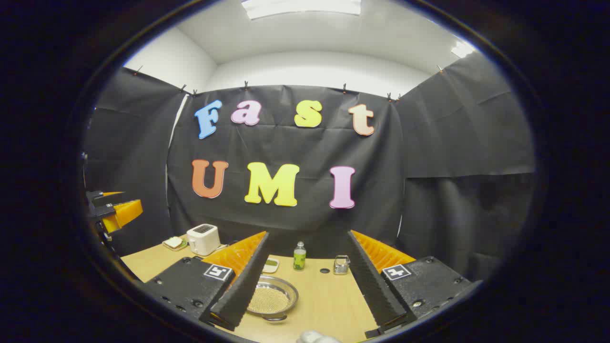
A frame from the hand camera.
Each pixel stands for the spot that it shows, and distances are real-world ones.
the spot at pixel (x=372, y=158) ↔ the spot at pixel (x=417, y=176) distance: 33 cm
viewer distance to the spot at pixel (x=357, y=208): 95 cm
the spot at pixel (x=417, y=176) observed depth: 78 cm
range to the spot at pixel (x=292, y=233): 95 cm
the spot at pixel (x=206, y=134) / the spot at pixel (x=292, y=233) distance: 104 cm
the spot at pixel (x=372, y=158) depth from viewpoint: 94 cm
